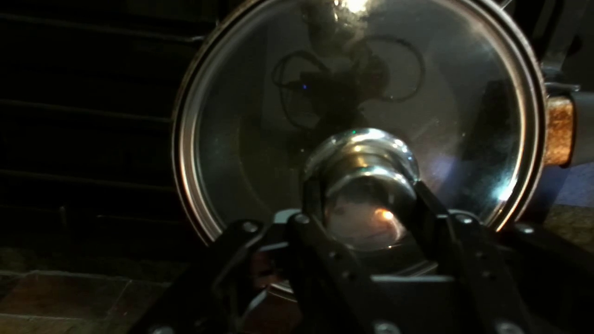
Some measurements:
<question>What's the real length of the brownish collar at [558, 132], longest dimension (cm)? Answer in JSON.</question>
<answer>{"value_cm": 3.7}</answer>
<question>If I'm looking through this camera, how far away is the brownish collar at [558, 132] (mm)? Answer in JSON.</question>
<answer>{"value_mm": 179}</answer>
